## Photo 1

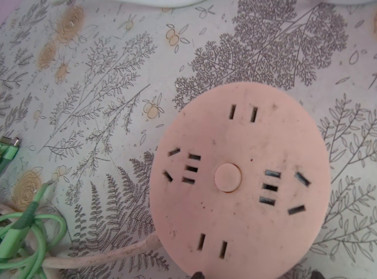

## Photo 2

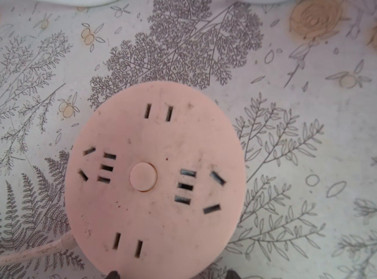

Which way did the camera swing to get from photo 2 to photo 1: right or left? left
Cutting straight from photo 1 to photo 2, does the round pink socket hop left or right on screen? left
